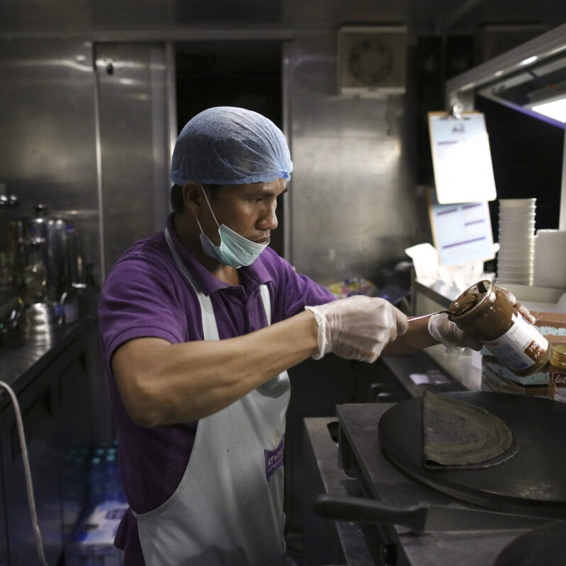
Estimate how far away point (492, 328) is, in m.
1.246
